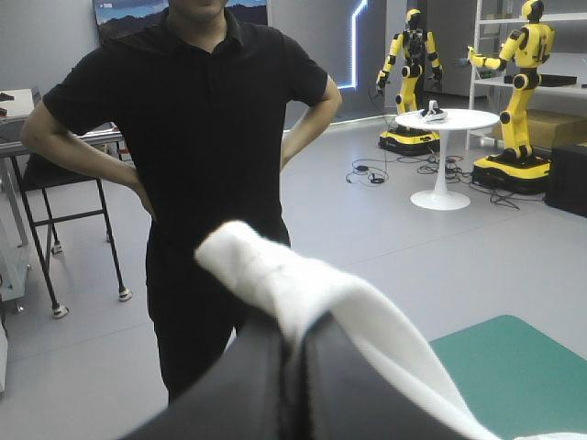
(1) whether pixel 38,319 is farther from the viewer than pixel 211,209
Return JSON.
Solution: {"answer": true}
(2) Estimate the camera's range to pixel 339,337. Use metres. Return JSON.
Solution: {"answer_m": 0.1}
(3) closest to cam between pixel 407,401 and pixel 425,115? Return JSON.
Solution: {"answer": "pixel 407,401"}
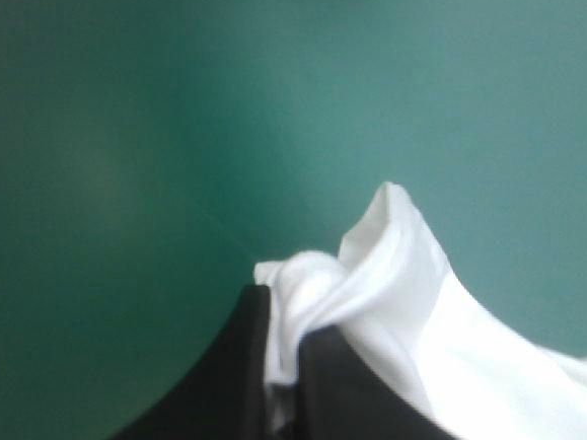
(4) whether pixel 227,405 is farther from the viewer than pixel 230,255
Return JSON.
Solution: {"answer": false}
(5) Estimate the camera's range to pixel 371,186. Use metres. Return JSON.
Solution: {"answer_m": 0.3}
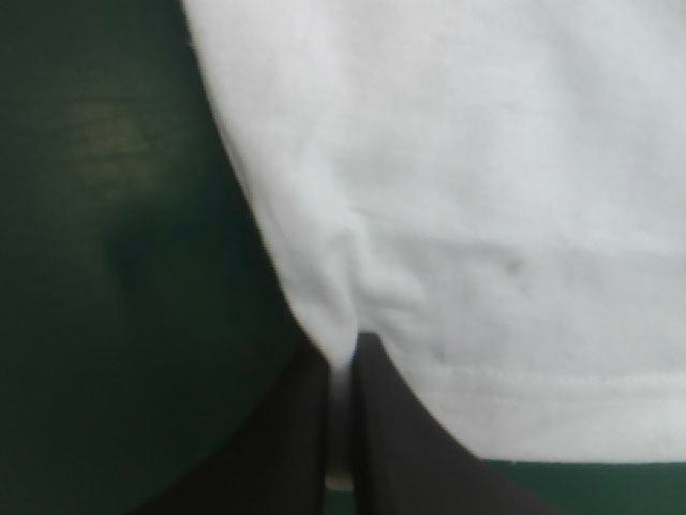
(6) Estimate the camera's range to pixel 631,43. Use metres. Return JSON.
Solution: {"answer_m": 0.1}
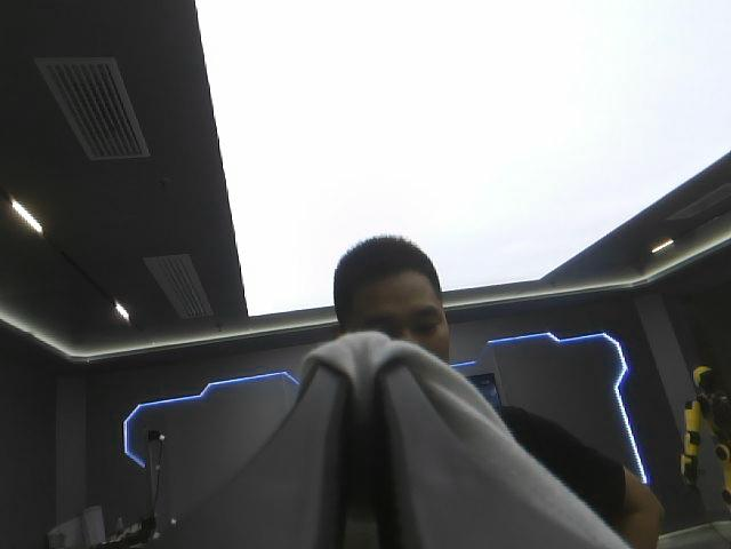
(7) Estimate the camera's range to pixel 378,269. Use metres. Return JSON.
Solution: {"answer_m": 0.8}
